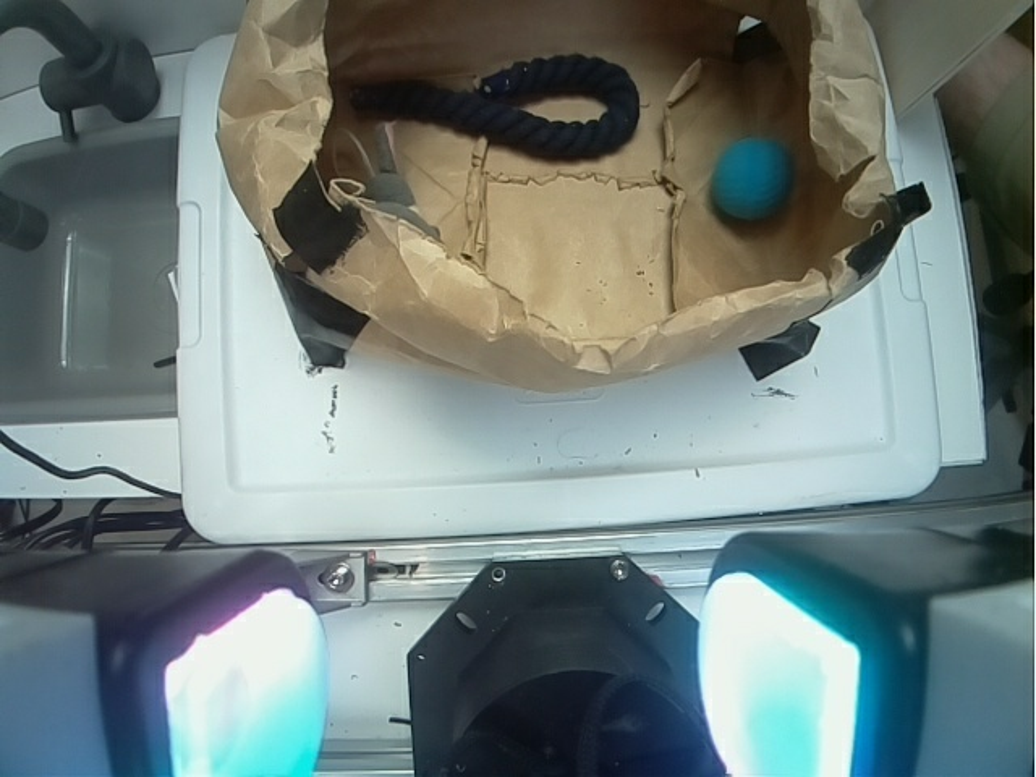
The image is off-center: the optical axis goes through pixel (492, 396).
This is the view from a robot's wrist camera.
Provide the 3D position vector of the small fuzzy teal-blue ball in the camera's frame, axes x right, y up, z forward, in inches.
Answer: [4.9, 4.1, 9.8]
